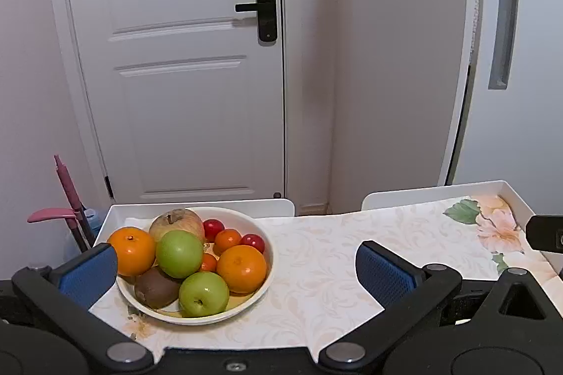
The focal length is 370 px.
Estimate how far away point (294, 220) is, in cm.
53.4
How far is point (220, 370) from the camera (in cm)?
5.7
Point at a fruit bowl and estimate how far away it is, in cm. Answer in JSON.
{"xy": [240, 221], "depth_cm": 50.4}
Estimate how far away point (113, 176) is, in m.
1.528
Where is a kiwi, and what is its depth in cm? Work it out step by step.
Location: (154, 289)
Edges: (137, 276), (174, 301)
Size in pixels = √((174 − 137)² + (301 − 276)²) = 45 px
Actual size ≈ 5.1 cm
Distance = focal length × actual size / size in pixels = 370 × 5.1 / 45 = 41.9 cm
